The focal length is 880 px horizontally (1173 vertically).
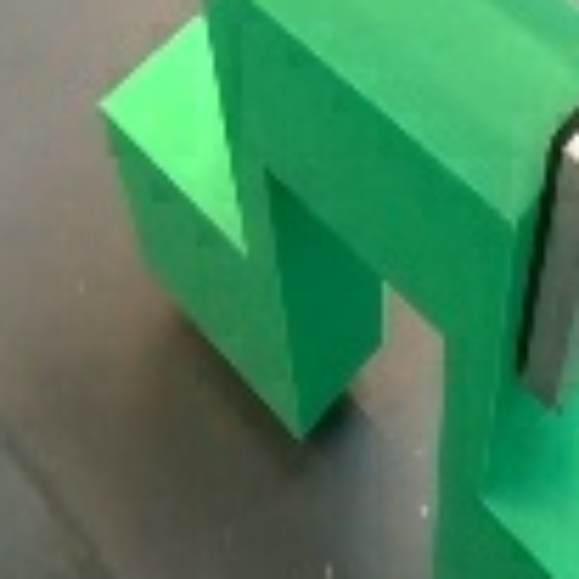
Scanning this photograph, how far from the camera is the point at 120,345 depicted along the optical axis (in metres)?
0.24

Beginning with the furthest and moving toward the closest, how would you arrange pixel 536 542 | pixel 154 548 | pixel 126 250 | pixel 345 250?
pixel 126 250 → pixel 154 548 → pixel 345 250 → pixel 536 542

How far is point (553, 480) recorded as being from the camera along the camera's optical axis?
5.95 inches

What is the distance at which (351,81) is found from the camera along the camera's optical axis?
4.89 inches

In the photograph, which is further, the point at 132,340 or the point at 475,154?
the point at 132,340

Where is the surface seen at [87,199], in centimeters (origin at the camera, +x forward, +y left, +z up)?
(26.6, 5.9, 1.9)

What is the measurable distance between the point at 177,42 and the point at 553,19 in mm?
111

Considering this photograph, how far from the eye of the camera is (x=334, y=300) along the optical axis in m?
0.20

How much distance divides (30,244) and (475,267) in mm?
173

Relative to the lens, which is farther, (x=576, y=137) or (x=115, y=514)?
(x=115, y=514)

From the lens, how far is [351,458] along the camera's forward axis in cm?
22.2

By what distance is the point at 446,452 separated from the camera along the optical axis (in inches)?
6.03

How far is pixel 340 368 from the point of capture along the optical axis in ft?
0.69

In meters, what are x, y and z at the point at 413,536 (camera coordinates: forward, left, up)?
(0.211, -0.030, -0.045)

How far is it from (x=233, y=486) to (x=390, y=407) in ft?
0.14

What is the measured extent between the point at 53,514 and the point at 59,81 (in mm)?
115

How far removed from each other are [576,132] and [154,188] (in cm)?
11.9

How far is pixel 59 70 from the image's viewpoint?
291 mm

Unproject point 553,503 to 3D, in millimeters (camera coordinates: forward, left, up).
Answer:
(150, -46, -28)

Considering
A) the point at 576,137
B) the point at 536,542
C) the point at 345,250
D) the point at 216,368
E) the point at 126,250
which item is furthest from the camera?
the point at 126,250

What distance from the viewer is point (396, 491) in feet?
0.71

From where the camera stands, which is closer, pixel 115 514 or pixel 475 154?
pixel 475 154

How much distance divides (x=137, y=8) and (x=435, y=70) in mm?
198
